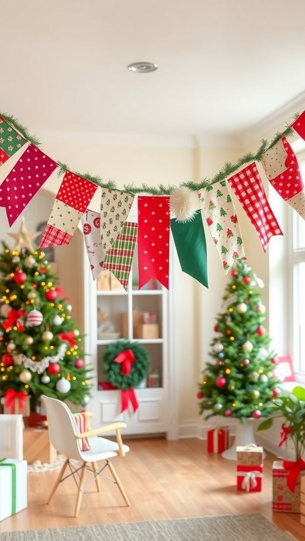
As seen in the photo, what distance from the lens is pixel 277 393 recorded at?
17.1ft

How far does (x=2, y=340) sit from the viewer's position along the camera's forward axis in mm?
5297

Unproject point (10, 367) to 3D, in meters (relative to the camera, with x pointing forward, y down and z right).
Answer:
(5.21, 0.79, -1.15)

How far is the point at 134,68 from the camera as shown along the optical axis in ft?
13.3

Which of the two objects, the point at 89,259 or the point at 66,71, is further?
the point at 66,71

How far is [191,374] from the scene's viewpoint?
619cm

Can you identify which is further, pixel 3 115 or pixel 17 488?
pixel 17 488

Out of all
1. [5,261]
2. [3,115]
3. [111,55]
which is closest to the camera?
[3,115]

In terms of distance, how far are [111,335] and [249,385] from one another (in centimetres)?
145

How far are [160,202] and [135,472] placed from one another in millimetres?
2665

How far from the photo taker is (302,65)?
404 centimetres

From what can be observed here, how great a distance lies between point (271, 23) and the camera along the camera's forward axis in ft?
11.1

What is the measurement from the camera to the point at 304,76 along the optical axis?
4250 mm

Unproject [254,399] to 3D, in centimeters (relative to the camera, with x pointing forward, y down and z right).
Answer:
(515, 103, 81)

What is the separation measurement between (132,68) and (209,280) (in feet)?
8.39

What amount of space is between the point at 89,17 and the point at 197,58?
860mm

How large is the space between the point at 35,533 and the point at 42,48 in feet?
9.20

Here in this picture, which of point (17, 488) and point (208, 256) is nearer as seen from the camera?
point (17, 488)

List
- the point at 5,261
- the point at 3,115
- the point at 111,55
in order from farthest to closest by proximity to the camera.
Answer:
the point at 5,261 > the point at 111,55 > the point at 3,115

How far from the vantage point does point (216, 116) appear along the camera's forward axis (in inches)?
209

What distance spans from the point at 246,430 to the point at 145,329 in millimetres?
1354

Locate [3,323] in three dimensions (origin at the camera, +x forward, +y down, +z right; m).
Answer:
(5.27, 0.44, -1.22)

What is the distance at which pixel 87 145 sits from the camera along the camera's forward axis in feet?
19.2
